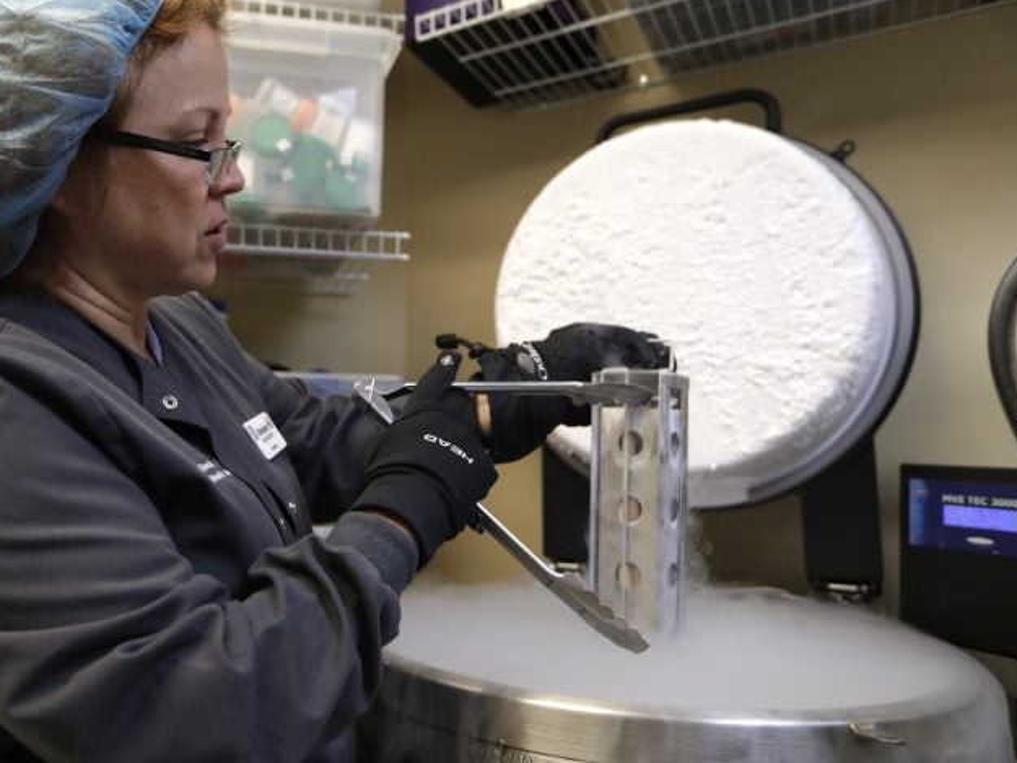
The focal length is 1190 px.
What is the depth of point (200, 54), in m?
1.025
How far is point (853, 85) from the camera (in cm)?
160.8
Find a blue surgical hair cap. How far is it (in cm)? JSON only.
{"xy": [4, 114], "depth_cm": 94.6}
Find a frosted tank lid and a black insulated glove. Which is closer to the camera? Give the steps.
Frosted tank lid: pixel (726, 292), depth ≈ 138.1 cm
Black insulated glove: pixel (430, 462), depth ≈ 99.4 cm
Compare the depths: 99.4 < 138.1
Answer: black insulated glove
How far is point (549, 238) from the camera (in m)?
1.504
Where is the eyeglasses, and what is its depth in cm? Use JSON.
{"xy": [183, 150], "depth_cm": 100.6}
